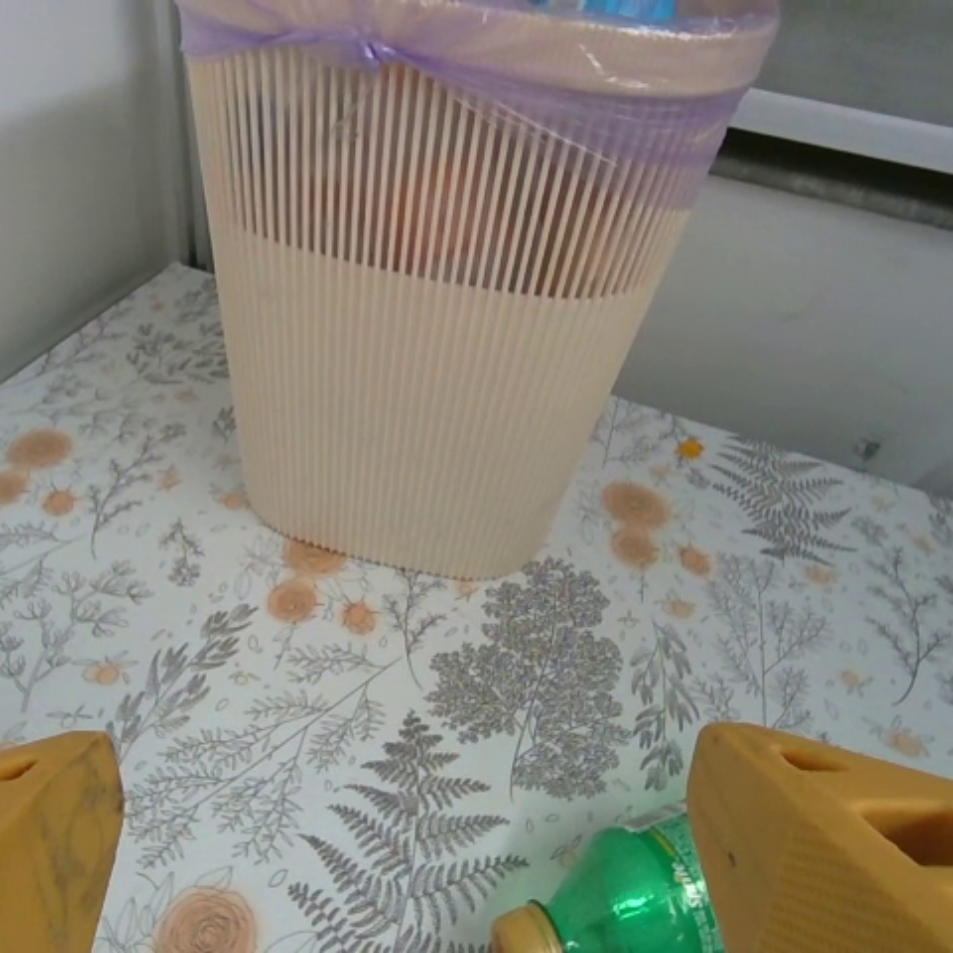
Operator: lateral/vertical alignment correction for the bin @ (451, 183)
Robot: 1.9 centimeters to the right, 4.6 centimeters up
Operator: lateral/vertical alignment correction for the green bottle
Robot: 8.7 centimeters to the right, 19.2 centimeters down
